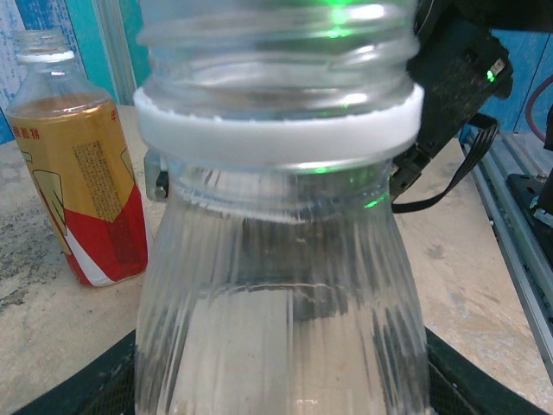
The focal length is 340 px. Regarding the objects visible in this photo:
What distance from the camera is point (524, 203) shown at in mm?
373

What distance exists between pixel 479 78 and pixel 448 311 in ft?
0.582

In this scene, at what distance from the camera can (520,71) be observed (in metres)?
0.539

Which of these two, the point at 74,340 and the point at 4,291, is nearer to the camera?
the point at 74,340

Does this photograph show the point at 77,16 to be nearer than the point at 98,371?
No

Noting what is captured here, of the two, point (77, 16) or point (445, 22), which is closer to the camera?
point (445, 22)

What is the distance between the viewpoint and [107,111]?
0.731 feet

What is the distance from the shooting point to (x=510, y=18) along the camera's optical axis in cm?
14.3

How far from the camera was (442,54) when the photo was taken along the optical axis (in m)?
0.139

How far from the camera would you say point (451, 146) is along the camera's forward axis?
0.530 m

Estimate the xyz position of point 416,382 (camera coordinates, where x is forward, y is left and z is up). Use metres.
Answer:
(0.074, -0.031, -0.038)

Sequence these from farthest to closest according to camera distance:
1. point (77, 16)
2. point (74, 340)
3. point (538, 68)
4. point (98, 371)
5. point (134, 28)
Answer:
point (134, 28)
point (77, 16)
point (538, 68)
point (74, 340)
point (98, 371)

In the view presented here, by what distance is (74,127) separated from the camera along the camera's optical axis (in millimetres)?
208

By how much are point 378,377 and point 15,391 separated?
9.11 inches

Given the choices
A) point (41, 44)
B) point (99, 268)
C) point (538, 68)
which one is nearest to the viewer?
point (41, 44)

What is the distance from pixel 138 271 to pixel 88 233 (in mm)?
55

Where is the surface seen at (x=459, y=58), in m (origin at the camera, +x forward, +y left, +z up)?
(0.137, -0.075, 0.062)

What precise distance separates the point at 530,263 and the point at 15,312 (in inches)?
17.09

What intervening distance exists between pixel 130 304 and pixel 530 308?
31.3 cm

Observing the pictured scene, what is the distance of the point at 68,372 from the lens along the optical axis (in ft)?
0.688

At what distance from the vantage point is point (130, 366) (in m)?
0.070

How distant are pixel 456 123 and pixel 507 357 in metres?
0.166

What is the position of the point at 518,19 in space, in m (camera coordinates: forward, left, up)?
(0.141, -0.102, 0.080)
